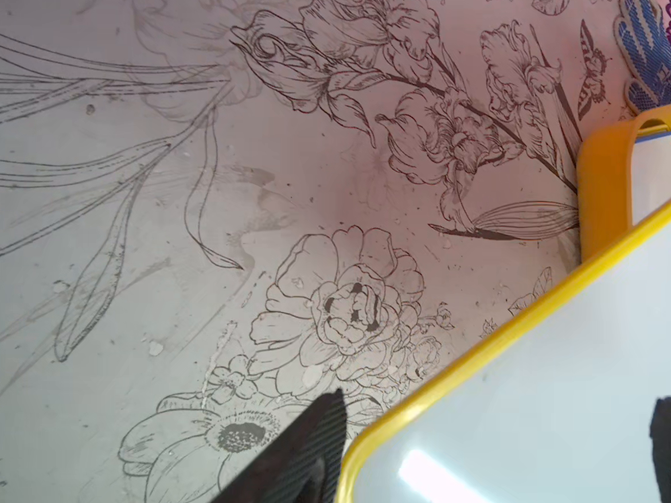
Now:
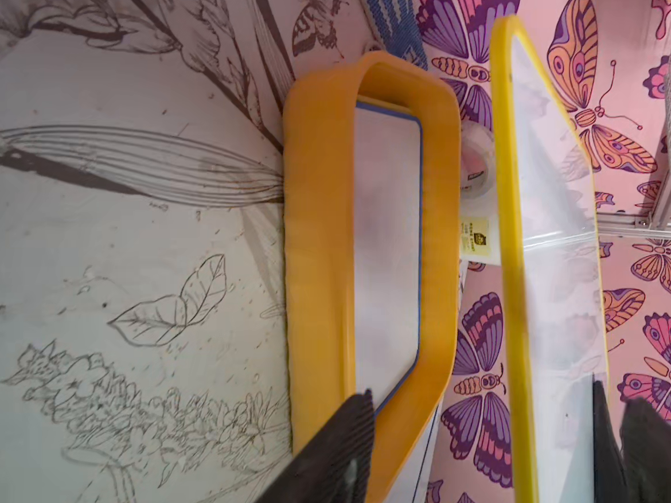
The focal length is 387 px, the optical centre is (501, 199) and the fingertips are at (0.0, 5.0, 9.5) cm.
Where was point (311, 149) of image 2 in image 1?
[597, 190]
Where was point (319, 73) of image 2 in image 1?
[599, 132]
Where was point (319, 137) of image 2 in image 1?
[604, 186]
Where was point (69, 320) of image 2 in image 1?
[495, 308]
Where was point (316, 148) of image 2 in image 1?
[601, 189]
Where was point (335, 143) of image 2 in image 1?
[617, 192]
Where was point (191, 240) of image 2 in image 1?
[536, 260]
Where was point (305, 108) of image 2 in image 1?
[592, 161]
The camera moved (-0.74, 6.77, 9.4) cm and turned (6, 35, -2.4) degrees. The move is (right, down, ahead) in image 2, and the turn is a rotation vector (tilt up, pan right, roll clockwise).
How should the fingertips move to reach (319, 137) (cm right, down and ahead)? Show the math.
In image 1: (604, 186)
Lens distortion: small
Corrected for the turn = (604, 186) rotated by (-6, -35, 2.4) degrees = (359, 227)
Shift in y = 227 - 137 = 90 px
Pixels from centre = 227 - 199 = 28 px
Depth = (focal length * move down - pixels from centre * move ahead) / shift = (387 * 6.77 - 28 * 9.4) / 90 = (2619.99 - 263.2) / 90 = 2356.79 / 90 = 26.2 cm
Right of the camera ≈ -12.3 cm
Down from the camera ≈ -3.9 cm
Offset = (right, down, depth) - fingertips = (-12.3, -3.9, 26.2) - (0.0, 5.0, 9.5) = (-12.3, -8.9, 16.7) cm
Between the fingers? no
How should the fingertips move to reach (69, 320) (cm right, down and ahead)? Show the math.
In image 1: (495, 308)
Lens distortion: small
Corrected for the turn = (495, 308) rotated by (-6, -35, 2.4) degrees = (206, 381)
Shift in x = 206 - 69 = 137 px
Pixels from centre = 206 - 501 = -295 px
Depth = (focal length * move right - pixels from centre * move ahead) / shift = (387 * (-0.74) - (-295) * 9.4) / 137 = (-286.38 - (-2773)) / 137 = 2486.62 / 137 = 18.2 cm
Right of the camera ≈ -20.4 cm
Down from the camera ≈ 5.3 cm
Offset = (right, down, depth) - fingertips = (-20.4, 5.3, 18.2) - (0.0, 5.0, 9.5) = (-20.4, 0.3, 8.7) cm
Between the fingers? no
